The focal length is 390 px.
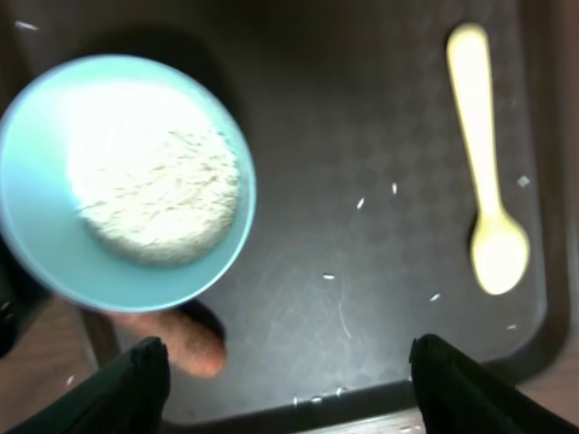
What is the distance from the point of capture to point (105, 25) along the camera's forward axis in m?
0.21

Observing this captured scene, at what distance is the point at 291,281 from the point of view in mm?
240

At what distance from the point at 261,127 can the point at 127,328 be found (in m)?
0.15

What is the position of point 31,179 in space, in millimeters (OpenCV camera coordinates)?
(-128, -19, 192)

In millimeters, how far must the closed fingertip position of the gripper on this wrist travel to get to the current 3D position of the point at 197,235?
133

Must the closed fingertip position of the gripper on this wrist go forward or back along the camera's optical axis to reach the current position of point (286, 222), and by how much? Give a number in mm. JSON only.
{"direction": "forward", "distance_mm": 138}

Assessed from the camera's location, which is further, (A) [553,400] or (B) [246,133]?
(A) [553,400]

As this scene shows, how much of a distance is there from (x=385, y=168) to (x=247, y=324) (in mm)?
127

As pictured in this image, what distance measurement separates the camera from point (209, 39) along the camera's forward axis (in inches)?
8.36

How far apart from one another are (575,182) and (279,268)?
186 mm

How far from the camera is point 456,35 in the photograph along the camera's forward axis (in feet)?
0.70

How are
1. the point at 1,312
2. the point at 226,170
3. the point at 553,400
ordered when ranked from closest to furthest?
the point at 226,170
the point at 1,312
the point at 553,400

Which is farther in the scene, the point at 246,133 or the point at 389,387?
the point at 389,387

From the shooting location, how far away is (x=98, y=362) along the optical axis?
9.57 inches

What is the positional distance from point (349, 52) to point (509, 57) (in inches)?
3.56

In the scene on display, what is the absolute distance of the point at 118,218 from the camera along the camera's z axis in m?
0.22

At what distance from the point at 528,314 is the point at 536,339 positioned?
1.9 cm

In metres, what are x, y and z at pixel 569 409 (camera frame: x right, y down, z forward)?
(0.192, 0.132, 0.266)

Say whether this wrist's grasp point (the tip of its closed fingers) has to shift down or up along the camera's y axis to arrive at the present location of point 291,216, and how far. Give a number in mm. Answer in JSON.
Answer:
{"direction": "up", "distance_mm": 34}

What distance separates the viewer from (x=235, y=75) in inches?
8.52

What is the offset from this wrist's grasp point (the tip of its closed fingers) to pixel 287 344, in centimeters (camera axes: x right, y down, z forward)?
(0.0, 4.7, 15.3)

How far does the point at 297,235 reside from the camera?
235 millimetres

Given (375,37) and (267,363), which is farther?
(267,363)

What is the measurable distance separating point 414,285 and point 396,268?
0.054 feet

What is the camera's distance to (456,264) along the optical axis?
0.24 meters

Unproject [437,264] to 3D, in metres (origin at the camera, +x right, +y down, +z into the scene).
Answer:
(0.091, 0.029, 0.242)

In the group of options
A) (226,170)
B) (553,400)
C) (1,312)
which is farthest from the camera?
(553,400)
